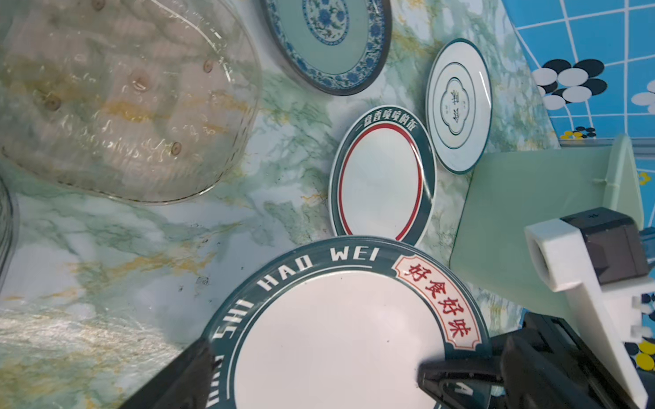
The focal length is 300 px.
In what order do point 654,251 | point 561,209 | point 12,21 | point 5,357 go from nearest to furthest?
point 654,251
point 12,21
point 5,357
point 561,209

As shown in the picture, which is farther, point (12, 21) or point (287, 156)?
point (287, 156)

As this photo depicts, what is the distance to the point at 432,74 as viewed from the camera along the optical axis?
0.360 meters

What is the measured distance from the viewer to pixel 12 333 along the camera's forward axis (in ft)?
0.638

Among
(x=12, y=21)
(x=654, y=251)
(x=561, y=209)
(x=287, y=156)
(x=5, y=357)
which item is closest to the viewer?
(x=654, y=251)

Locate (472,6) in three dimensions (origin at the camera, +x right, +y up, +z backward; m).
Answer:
(0.226, 0.288, -0.421)

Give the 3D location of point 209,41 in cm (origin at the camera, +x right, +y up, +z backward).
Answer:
(-8.8, 11.6, -22.5)

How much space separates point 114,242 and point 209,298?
0.078 meters

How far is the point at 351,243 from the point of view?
165 millimetres

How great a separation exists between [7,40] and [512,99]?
25.79 inches

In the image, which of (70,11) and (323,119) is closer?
(70,11)

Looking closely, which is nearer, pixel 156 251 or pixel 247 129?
pixel 156 251

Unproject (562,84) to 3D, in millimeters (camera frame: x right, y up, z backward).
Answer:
(544, 260, -616)

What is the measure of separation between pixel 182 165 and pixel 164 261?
0.067 m

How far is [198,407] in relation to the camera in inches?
3.82

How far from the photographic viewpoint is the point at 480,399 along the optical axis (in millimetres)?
185

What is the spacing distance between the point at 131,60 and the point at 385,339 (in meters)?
0.236

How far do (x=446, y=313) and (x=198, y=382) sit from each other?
0.474 feet

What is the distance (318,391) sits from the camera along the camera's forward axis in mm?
195

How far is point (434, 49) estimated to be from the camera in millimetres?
383

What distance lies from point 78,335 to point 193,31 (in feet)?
0.671

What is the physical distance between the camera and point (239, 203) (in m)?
0.259

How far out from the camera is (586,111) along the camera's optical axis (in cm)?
65.2
